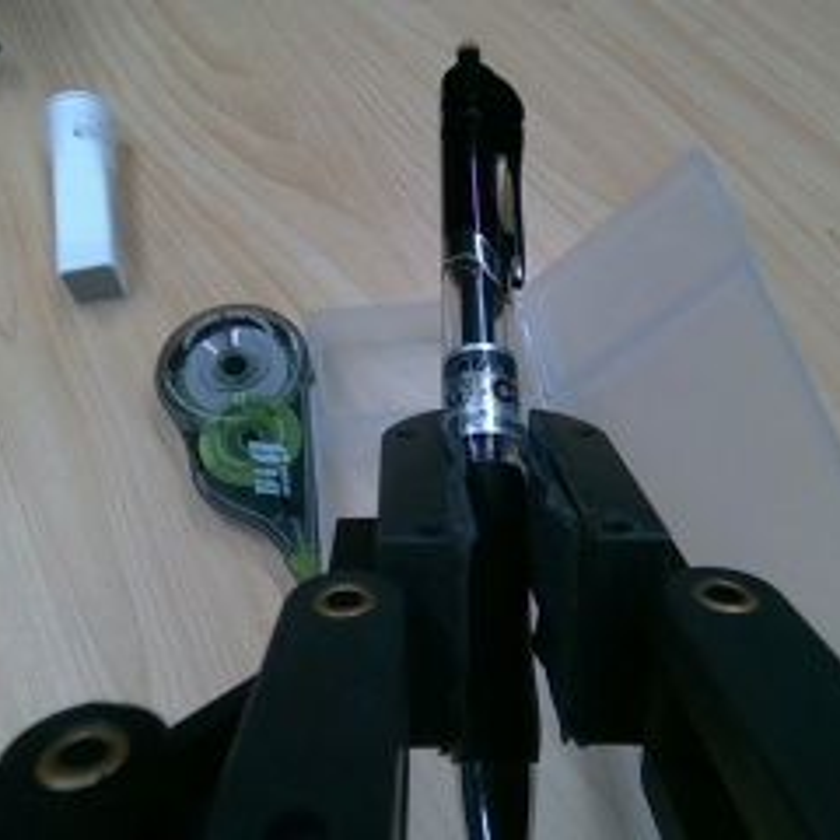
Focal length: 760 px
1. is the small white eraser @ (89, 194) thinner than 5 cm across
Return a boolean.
true
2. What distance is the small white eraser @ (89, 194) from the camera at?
roughly 272 mm
